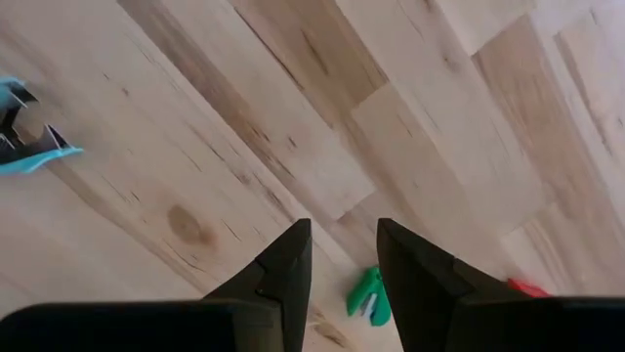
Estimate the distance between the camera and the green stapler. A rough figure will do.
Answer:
8 inches
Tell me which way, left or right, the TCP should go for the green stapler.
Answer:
right
